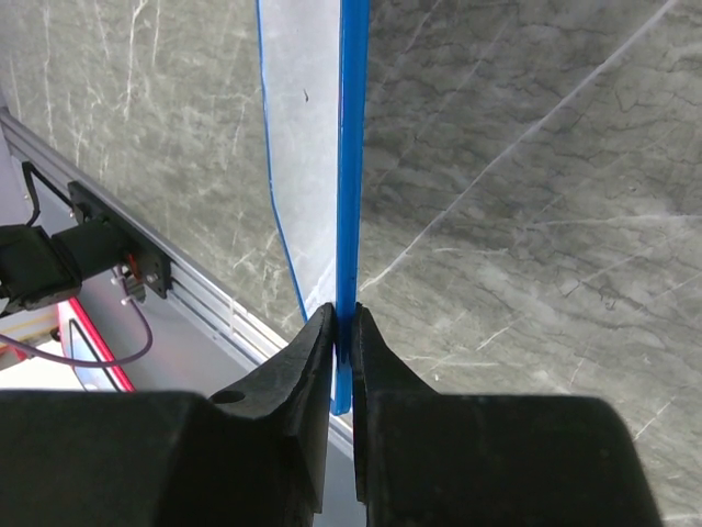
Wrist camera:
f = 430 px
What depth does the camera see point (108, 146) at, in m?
~0.463m

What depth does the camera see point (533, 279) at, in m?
~0.233m

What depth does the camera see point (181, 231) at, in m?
~0.445m

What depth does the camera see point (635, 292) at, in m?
~0.204m

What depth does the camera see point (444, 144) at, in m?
~0.230m

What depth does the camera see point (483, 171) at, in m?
~0.224m

